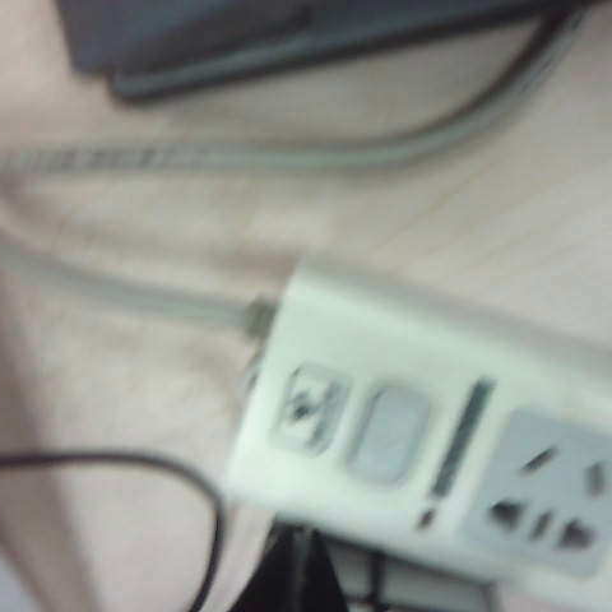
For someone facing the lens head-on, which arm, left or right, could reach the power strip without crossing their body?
left
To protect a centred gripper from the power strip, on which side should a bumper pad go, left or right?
right
